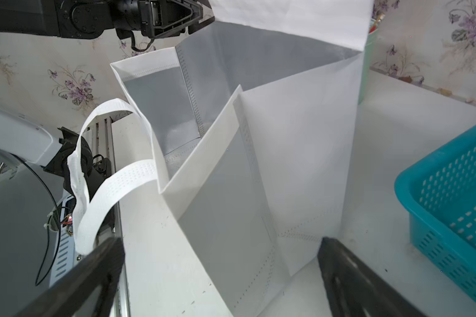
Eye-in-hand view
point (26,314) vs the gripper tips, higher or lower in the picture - lower
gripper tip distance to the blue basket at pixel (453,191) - 37.3 cm
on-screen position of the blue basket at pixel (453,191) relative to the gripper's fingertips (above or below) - above
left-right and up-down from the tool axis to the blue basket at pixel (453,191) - right by 32.0 cm, down by 10.8 cm
